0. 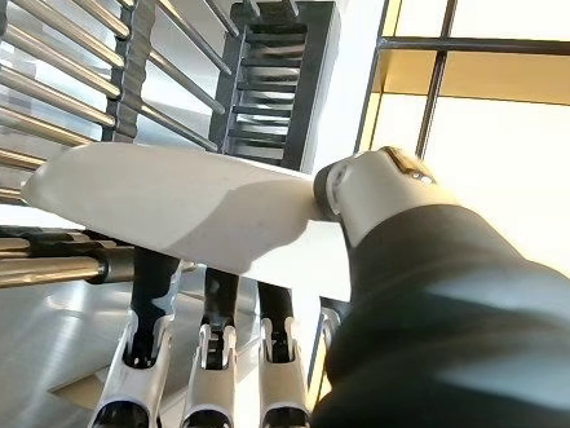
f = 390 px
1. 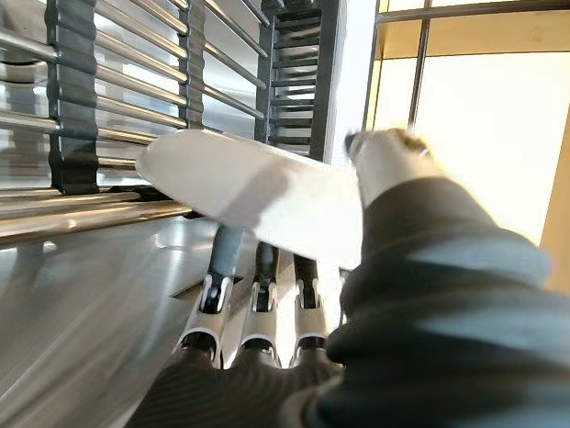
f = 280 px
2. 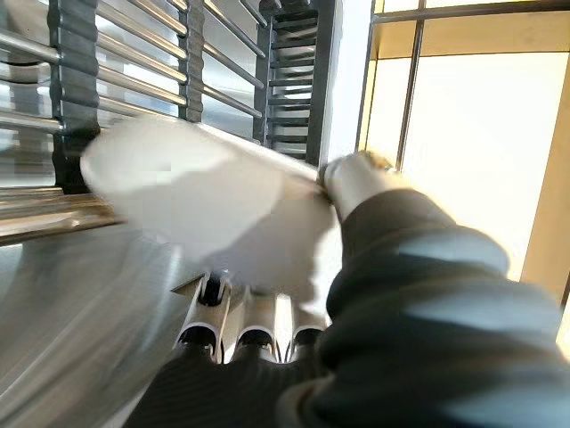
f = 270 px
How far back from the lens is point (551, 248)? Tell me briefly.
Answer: Seen from the camera, point (551, 248) lies at a depth of 35.6 centimeters.
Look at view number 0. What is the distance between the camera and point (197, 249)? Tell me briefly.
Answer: Point (197, 249) appears at a camera distance of 11.5 centimeters.
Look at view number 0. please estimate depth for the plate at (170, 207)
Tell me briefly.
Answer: The distance between the lens and the plate at (170, 207) is 11.5 centimeters.
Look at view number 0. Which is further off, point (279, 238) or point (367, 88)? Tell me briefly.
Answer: Of point (279, 238) and point (367, 88), the more distant from the viewpoint is point (367, 88).
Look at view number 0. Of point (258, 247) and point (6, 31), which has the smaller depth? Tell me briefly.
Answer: From the camera's viewpoint, the closer of point (258, 247) and point (6, 31) is point (258, 247).
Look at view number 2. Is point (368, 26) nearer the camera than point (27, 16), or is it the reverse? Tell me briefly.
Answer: Between point (368, 26) and point (27, 16), the one that comes first in depth is point (27, 16).
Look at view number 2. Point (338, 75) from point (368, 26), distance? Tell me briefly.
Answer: The real-world distance between point (338, 75) and point (368, 26) is approximately 5.6 centimeters.
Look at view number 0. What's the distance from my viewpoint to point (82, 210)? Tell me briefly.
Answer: The camera sees point (82, 210) at a depth of 11.9 centimeters.
